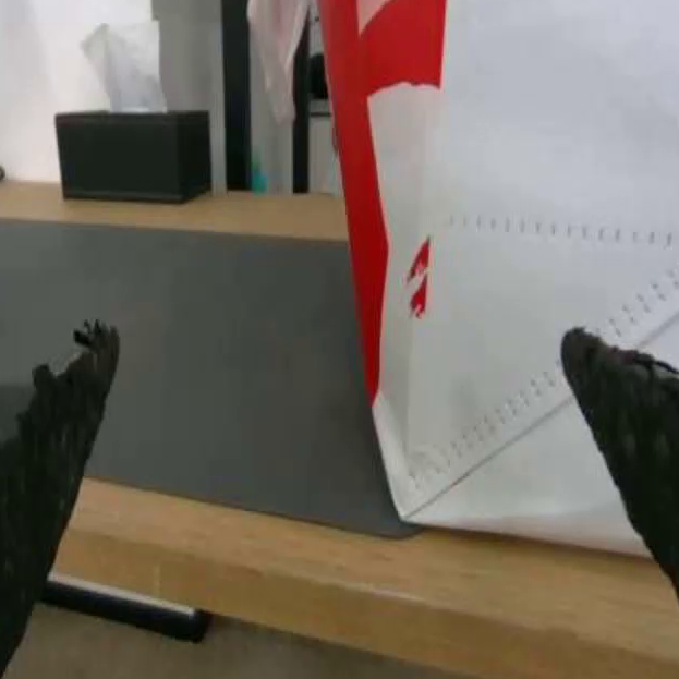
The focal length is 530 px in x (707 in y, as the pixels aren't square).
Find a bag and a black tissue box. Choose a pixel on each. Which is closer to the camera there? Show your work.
Bag: pixel (578, 134), depth ≈ 19.1 cm
Black tissue box: pixel (117, 156), depth ≈ 79.0 cm
Comparison: 19.1 < 79.0
Answer: bag
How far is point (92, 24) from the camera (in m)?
0.883
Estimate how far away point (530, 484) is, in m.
0.230
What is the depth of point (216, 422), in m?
0.324
